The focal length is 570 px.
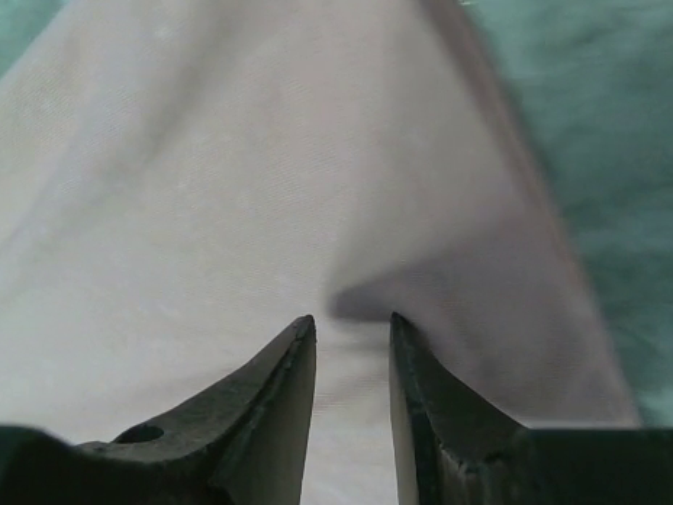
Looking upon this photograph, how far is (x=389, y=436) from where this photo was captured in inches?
6.68

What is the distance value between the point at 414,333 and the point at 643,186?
2.24 inches

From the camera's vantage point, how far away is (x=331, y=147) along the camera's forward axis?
0.13 metres

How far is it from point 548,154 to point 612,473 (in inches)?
3.56

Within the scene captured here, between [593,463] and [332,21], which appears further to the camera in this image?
[332,21]

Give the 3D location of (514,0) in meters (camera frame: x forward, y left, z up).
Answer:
(0.102, -0.032, 0.046)

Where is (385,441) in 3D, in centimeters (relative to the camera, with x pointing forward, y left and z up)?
(17.2, -1.5, -5.8)

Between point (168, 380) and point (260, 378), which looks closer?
point (260, 378)

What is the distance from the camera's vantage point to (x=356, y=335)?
0.15 meters

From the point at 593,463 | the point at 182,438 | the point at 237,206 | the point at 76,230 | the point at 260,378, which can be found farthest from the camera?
the point at 76,230

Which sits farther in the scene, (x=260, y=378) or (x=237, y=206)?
(x=237, y=206)

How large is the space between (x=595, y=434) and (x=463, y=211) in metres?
0.10

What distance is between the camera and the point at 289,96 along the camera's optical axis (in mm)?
131

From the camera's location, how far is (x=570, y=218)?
0.12m

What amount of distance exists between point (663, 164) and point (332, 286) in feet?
0.27

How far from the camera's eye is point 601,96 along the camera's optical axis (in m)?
0.10

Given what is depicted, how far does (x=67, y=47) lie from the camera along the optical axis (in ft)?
0.52

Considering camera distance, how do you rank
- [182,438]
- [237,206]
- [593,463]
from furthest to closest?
[237,206] > [182,438] > [593,463]

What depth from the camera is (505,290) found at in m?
0.13

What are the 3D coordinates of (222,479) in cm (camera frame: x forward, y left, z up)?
(6.5, 1.3, -2.6)

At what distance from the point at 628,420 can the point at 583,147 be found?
0.07 m

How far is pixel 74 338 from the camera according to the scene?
22.3cm
